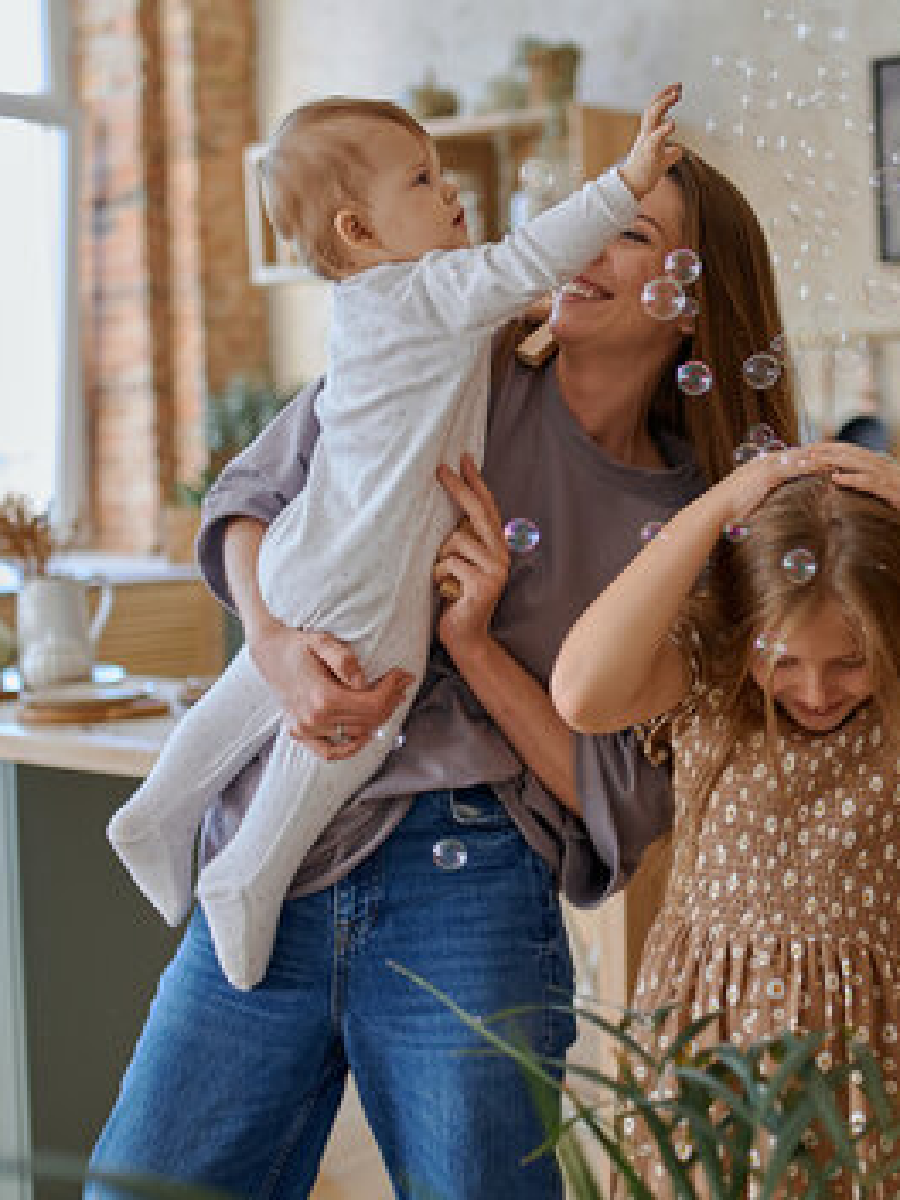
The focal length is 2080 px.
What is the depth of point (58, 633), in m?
3.145
